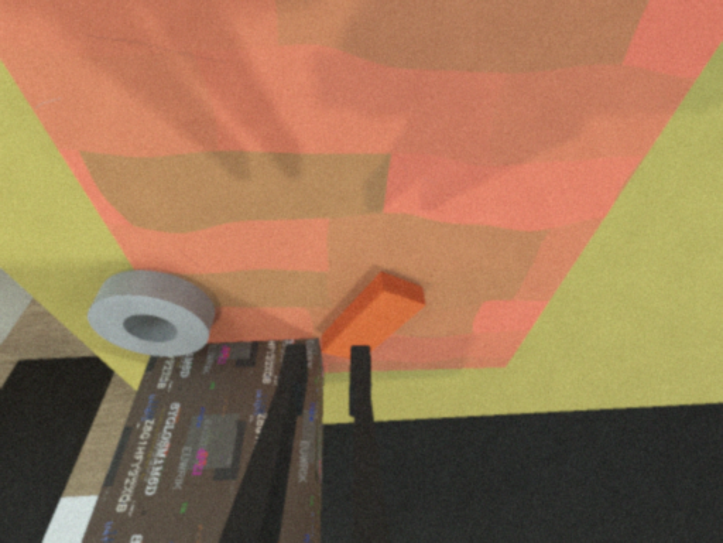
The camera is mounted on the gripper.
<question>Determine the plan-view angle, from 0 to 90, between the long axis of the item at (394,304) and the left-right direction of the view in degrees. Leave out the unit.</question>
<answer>59</answer>
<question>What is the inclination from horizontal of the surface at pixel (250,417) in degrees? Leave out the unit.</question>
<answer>90</answer>
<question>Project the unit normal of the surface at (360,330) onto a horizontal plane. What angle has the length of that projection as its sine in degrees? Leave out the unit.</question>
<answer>0</answer>
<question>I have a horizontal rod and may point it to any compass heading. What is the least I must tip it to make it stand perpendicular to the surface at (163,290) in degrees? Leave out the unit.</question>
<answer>0</answer>
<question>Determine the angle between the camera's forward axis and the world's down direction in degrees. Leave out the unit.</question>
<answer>48</answer>
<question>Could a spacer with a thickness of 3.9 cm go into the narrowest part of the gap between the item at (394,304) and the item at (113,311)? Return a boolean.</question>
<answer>True</answer>
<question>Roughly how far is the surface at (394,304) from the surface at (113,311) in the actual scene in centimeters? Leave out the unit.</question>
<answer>17.0</answer>
